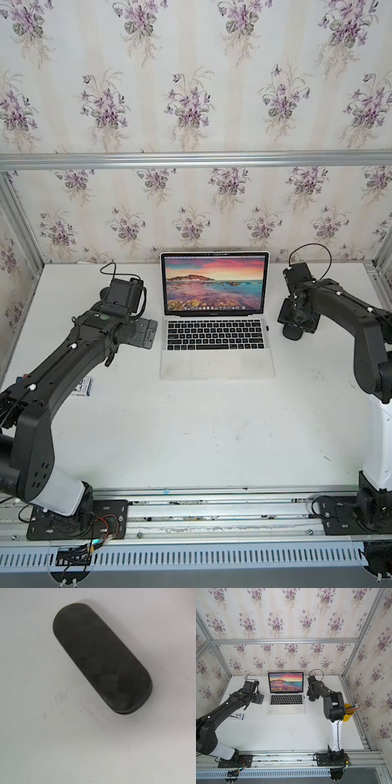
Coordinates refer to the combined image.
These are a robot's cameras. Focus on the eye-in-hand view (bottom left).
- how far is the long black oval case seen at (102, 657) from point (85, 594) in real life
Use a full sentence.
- The 3D distance between point (85, 594) and the long black oval case seen at (102, 657) comes to 12.8 cm.
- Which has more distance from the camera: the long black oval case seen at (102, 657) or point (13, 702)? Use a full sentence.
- Seen from the camera, of point (13, 702) and the long black oval case seen at (102, 657) the further one is point (13, 702).
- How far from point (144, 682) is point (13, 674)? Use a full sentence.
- From point (13, 674) to point (144, 682) it is 21.5 cm.
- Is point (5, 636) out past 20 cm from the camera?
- yes
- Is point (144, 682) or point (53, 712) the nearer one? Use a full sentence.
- Of point (53, 712) and point (144, 682), the one nearer the lens is point (144, 682).
